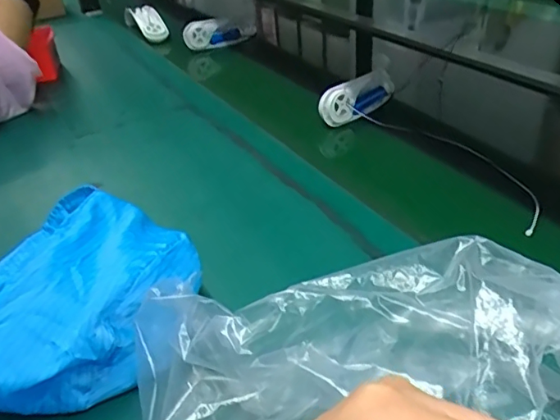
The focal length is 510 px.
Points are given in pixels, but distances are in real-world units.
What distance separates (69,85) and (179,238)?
57.2 centimetres

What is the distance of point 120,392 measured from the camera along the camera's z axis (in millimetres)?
350

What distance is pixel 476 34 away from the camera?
218.4 centimetres

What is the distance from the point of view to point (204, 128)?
0.69m

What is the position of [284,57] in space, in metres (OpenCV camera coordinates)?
(0.012, -0.359, 1.205)

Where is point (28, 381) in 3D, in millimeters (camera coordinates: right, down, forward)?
(-155, 106, 315)

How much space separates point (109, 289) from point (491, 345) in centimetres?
23.6

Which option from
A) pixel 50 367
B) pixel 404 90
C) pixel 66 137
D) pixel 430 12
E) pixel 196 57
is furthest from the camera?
pixel 430 12

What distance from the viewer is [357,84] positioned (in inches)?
27.49

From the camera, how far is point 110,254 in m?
0.39

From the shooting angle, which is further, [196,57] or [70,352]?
[196,57]

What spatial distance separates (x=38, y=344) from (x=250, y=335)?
0.496 feet

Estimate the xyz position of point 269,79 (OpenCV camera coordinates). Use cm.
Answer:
(-2.6, -31.3, 122.1)

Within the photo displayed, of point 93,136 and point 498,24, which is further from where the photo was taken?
point 498,24

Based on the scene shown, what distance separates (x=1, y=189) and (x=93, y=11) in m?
0.86

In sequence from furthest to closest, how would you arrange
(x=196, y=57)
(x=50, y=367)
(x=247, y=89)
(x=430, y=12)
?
(x=430, y=12), (x=247, y=89), (x=196, y=57), (x=50, y=367)

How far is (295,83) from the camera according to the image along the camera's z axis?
4.156ft

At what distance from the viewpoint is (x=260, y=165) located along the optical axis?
0.72 m

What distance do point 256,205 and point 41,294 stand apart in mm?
470

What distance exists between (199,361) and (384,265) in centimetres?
12.1

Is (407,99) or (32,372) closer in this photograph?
(32,372)

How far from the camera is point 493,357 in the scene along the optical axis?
0.24 meters

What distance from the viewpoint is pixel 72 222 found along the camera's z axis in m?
0.42
